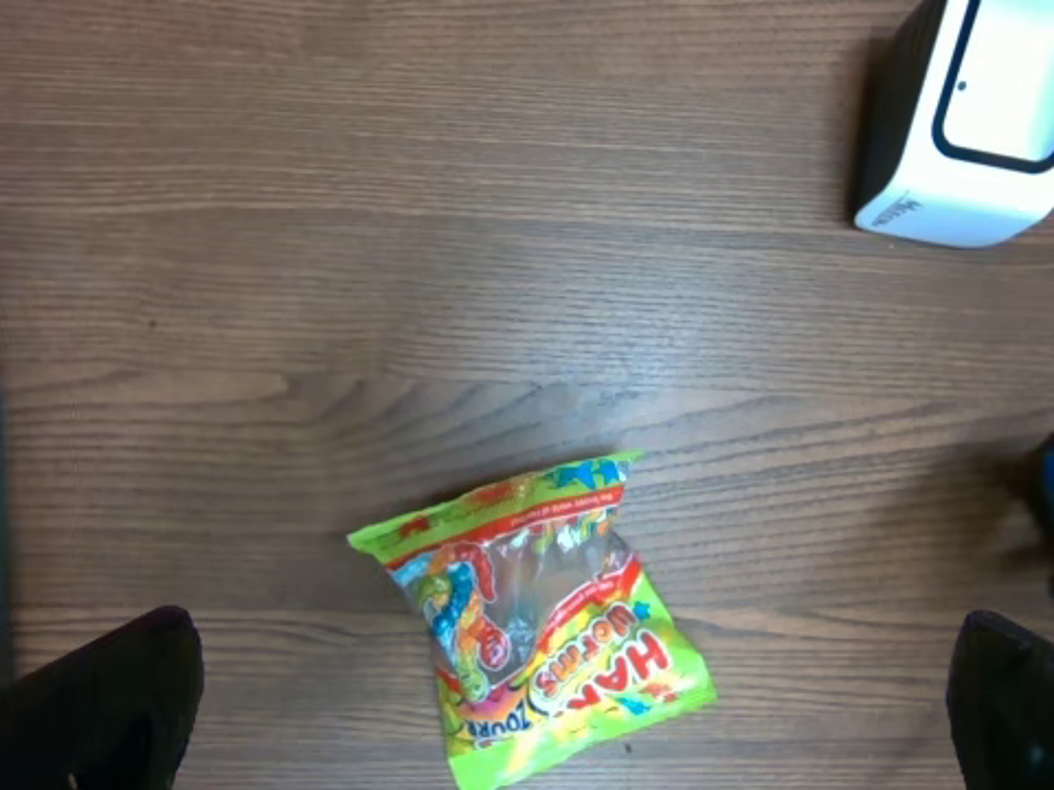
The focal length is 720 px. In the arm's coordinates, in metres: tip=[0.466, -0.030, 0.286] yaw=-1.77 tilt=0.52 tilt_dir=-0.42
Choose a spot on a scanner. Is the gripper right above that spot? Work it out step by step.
Scanner: at (980, 110)
Going straight down, the gripper lands at: (496, 492)
Offset right in the picture ≈ 0.229 m
Offset up in the picture ≈ 0.188 m
Picture right, in the arm's axes = (cos(yaw), sin(yaw)) = (cos(-1.77), sin(-1.77)) = (-0.198, -0.980)
Picture up, in the arm's axes = (-sin(yaw), cos(yaw)) = (0.980, -0.198)
Move = offset right × picture right + offset up × picture up = 0.229 × (-0.198, -0.980) + 0.188 × (0.980, -0.198) = (0.139, -0.262) m
New position = tip + move = (0.466, -0.030) + (0.139, -0.262) = (0.605, -0.292) m
Length of the move = √(0.139² + (-0.262)²) = 0.297 m
Lined up (within 0.02 m)? 0.297 ≥ 0.02, so no
